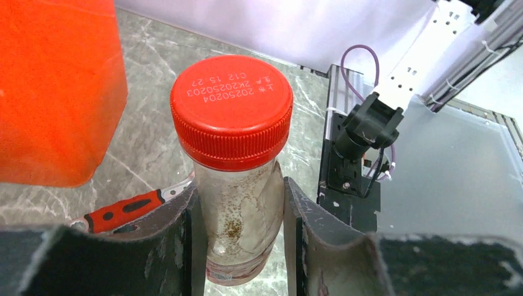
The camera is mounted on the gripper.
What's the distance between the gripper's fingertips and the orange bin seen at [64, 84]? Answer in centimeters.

26.4

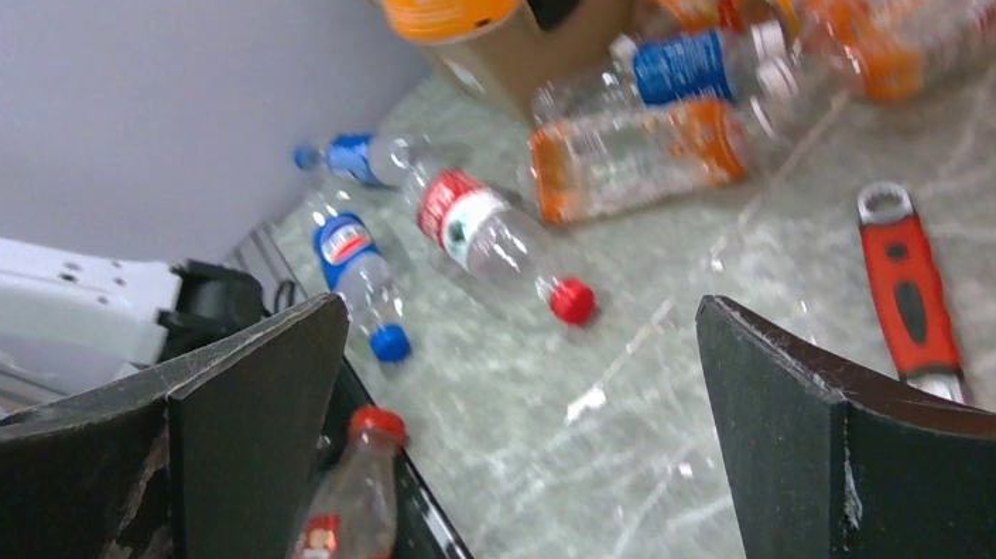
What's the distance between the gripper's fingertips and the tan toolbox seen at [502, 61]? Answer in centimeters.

42.0

